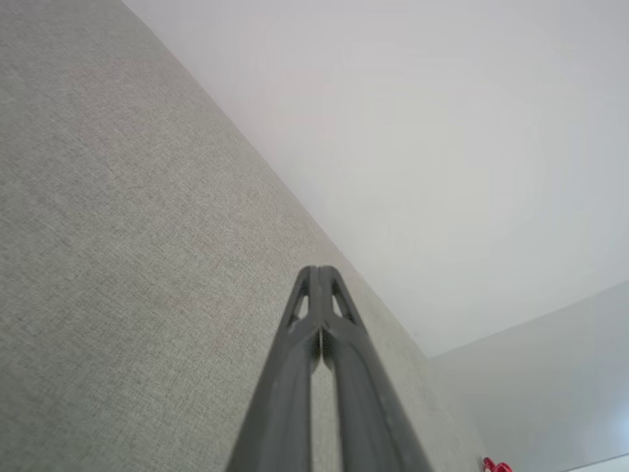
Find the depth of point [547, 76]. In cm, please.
49.2 cm, roughly.

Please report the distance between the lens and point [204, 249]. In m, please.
Roughly 0.245 m.

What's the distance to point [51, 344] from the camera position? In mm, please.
146 mm or so.

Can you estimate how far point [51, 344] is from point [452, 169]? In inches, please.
Around 24.2 in, point to point.

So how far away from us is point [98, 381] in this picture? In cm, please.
Close to 15.4 cm.

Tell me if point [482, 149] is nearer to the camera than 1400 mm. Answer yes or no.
yes

